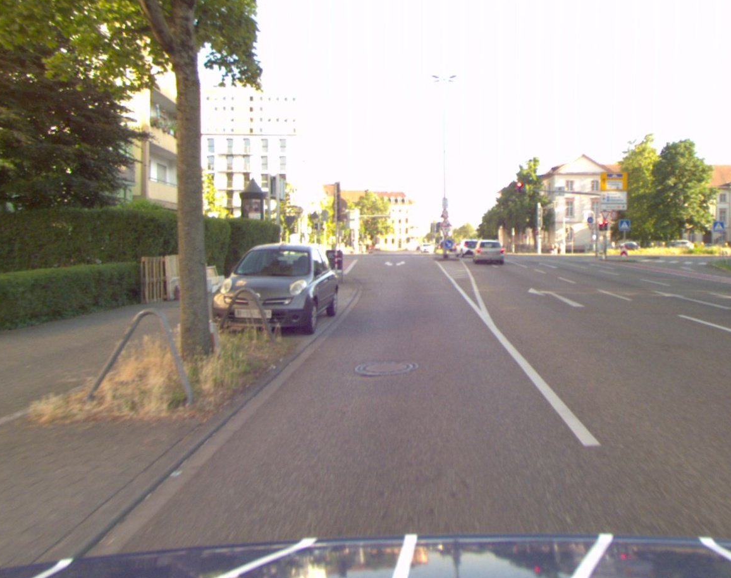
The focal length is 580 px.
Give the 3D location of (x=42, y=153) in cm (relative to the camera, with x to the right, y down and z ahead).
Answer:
(-739, -318, 1382)

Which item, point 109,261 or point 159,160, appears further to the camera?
point 159,160

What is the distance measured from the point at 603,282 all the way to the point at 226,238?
13.9 m

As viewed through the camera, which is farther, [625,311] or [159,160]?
[159,160]

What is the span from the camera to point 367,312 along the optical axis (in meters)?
13.8

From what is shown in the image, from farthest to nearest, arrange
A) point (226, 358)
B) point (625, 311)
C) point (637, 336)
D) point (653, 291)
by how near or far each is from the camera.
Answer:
point (653, 291) → point (625, 311) → point (637, 336) → point (226, 358)

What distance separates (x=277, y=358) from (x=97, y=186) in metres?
11.0

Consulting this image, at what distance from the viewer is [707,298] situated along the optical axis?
51.7ft

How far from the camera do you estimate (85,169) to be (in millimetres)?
15714

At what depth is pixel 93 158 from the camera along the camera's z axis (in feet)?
49.1

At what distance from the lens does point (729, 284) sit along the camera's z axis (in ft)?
69.0

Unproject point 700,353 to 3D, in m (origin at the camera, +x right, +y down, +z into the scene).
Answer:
(4.82, 0.91, 7.93)

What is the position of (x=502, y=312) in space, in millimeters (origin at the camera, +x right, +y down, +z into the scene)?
(3129, 498, 12695)

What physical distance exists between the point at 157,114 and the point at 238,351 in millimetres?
25244

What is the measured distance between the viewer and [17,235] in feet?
49.1

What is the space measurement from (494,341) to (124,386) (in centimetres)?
545

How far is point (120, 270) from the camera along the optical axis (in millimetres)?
13726

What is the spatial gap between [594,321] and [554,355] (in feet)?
11.7

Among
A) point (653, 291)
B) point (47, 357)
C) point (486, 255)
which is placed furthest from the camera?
point (486, 255)

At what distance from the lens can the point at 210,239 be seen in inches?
729

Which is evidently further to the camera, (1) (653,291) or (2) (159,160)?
(2) (159,160)

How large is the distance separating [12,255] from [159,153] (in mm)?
18871

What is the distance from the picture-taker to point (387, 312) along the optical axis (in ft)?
44.7
